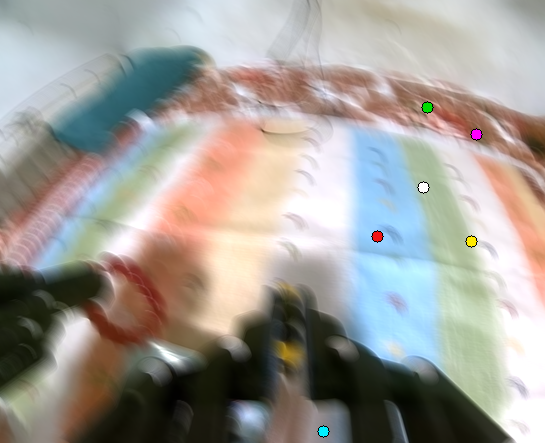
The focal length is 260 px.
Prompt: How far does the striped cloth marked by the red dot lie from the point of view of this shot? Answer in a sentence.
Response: The depth is 339 mm.

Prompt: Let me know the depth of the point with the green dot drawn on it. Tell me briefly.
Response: Approximately 638 mm.

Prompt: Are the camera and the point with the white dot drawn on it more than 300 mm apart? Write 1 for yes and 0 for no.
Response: 1

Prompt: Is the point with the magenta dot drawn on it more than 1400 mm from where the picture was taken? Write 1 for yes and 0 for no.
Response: 0

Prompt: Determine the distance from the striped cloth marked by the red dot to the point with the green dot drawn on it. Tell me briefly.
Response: 590 mm

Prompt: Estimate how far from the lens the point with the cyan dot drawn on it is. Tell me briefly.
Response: Depth: 173 mm.

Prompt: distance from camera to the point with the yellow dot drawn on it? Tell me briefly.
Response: Roughly 319 mm.

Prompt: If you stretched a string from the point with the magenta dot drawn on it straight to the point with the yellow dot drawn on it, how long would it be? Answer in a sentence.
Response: It's about 491 mm.

